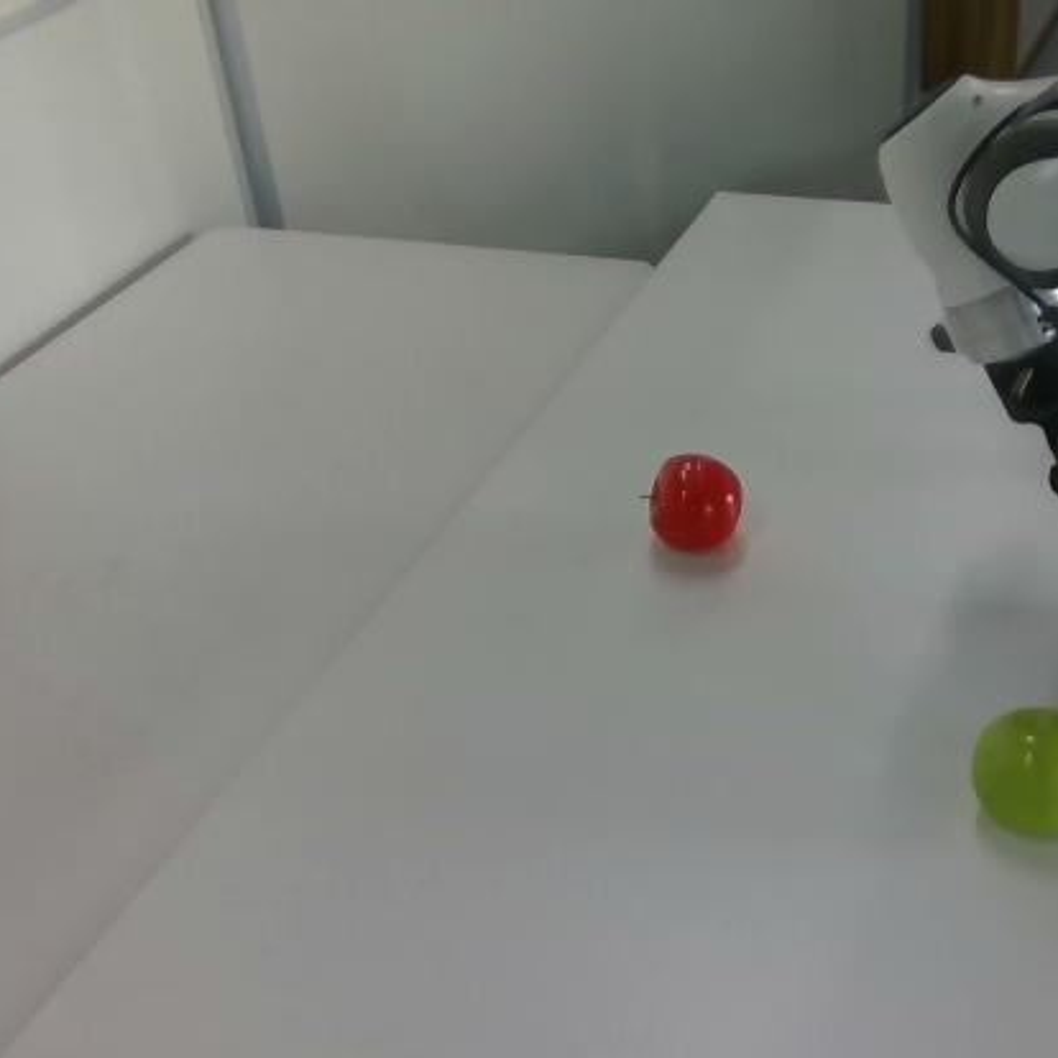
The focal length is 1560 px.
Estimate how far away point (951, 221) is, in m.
1.036
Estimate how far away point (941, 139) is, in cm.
101.8
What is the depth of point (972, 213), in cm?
95.5
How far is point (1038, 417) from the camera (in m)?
1.094
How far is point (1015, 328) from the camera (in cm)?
105.9
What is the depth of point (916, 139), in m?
1.022
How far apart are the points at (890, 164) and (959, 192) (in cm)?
5.1
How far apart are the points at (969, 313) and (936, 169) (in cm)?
10.1
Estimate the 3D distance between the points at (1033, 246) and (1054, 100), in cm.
10.9
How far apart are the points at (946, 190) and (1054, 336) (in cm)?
13.0
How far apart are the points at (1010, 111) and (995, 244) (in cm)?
12.2
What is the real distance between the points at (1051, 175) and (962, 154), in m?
0.122
